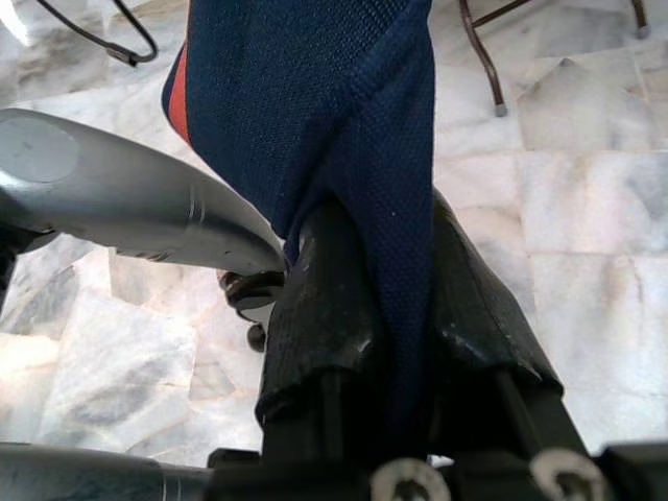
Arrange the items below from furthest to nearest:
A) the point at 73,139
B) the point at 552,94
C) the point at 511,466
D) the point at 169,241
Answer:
1. the point at 552,94
2. the point at 169,241
3. the point at 73,139
4. the point at 511,466

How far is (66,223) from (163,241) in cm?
7.4

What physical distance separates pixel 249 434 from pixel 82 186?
26.17 inches

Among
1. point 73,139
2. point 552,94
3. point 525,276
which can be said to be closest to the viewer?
point 73,139

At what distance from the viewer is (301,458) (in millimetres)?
78

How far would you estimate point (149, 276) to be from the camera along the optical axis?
39.50 inches

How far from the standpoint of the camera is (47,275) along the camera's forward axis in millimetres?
1048

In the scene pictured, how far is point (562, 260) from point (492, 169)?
0.26 m

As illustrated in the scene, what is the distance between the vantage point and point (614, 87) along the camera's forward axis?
102.8 centimetres

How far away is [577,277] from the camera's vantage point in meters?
0.85

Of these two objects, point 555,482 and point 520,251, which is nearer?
point 555,482

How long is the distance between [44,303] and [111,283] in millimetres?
174

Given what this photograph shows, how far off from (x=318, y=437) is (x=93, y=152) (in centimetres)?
28.9

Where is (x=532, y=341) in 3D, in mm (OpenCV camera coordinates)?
(44, 22, 93)

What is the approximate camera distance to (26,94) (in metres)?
1.33

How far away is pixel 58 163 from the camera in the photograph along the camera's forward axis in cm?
28.0

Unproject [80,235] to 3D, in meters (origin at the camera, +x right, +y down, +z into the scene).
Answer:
(-0.193, -0.007, 0.316)

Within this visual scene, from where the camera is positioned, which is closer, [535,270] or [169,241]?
[169,241]

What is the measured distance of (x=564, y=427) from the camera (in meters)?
0.09

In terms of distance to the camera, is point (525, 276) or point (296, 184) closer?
point (296, 184)

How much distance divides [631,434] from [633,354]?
0.461 feet

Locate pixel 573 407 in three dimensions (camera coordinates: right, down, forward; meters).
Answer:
(0.425, 0.291, 0.746)

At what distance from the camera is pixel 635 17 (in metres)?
1.07
